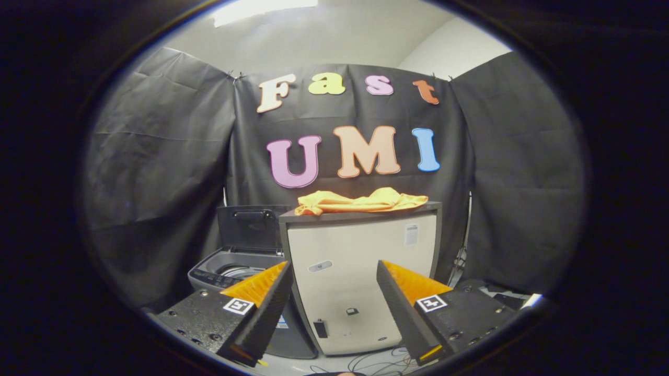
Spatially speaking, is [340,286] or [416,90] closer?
[340,286]

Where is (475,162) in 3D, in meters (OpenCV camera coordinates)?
(0.889, -0.240, 0.835)

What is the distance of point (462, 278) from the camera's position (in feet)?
3.005

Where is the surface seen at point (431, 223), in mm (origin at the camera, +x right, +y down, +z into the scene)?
(222, 80, 363)

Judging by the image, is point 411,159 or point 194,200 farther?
point 411,159

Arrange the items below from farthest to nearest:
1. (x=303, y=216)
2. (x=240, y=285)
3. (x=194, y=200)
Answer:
(x=194, y=200), (x=303, y=216), (x=240, y=285)

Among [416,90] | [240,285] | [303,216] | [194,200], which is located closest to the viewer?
[240,285]

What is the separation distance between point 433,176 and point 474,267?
0.839 meters

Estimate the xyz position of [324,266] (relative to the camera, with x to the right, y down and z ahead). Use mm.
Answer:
(-33, 185, 352)

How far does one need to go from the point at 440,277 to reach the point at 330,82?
5.486 ft

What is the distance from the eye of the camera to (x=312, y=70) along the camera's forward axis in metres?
0.841

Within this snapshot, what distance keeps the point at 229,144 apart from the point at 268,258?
2.451 feet

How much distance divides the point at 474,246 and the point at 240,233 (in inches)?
55.04

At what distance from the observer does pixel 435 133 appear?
2.775 ft

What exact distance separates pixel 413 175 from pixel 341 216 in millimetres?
677

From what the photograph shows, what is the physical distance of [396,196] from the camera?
1.371 ft

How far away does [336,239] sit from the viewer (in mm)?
352

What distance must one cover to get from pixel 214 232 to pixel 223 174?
0.362 meters

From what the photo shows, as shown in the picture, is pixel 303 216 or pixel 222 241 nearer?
pixel 303 216

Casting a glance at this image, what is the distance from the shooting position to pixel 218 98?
674 millimetres

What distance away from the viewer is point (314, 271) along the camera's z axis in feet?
1.154

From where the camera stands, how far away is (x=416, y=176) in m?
0.870

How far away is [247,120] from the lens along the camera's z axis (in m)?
0.834
